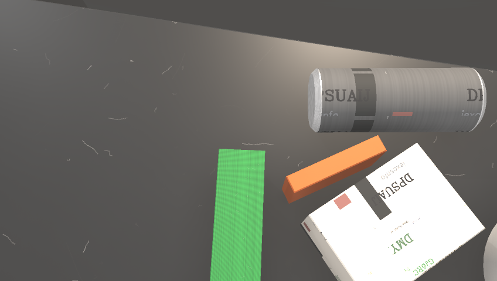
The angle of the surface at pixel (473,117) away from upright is 35 degrees.
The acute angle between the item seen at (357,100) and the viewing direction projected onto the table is 89 degrees.
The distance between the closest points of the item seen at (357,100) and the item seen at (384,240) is 20 mm.
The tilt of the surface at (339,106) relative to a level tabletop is 33 degrees.
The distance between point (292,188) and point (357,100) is 85 mm.
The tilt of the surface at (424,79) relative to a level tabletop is 16 degrees.
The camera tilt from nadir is 17 degrees.
